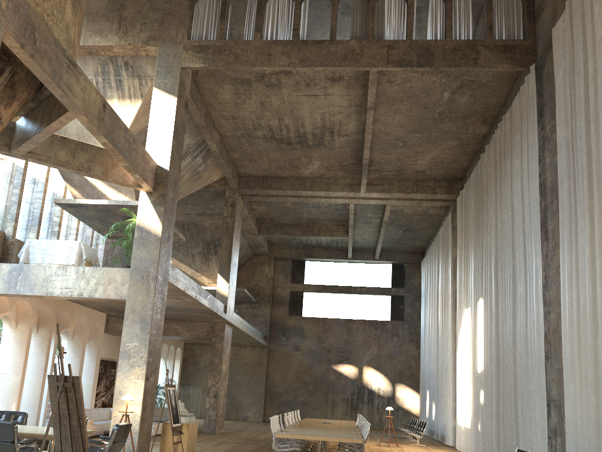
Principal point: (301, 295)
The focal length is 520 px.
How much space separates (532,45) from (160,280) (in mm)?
9687

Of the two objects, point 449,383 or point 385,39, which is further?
point 449,383

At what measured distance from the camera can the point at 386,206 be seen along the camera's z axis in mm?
19935

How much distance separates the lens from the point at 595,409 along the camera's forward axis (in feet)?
24.9

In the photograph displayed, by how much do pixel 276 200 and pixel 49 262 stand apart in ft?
31.4

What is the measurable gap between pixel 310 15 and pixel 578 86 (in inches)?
425

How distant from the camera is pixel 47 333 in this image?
14617 millimetres

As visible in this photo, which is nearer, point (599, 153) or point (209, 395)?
point (599, 153)

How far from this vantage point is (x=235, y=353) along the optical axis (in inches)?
1072

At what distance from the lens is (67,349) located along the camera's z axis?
16.5 meters

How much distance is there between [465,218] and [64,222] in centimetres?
4642

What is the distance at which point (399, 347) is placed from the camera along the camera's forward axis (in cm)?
2693

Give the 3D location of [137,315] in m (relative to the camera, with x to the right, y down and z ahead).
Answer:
(-3.45, 0.41, 10.94)

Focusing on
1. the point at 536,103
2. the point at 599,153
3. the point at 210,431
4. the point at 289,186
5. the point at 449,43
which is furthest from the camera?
the point at 289,186

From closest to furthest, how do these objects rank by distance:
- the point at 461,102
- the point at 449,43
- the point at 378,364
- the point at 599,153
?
1. the point at 599,153
2. the point at 449,43
3. the point at 461,102
4. the point at 378,364

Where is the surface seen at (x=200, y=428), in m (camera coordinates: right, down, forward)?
(-3.83, 5.07, 19.75)

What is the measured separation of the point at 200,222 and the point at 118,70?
10.7m

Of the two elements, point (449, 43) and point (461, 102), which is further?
point (461, 102)

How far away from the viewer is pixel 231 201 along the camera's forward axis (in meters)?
19.1

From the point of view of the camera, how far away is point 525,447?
1055 cm

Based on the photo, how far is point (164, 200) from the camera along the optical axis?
11398 mm

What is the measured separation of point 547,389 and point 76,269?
33.6 feet

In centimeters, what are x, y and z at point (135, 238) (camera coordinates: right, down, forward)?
(-361, -125, 1128)
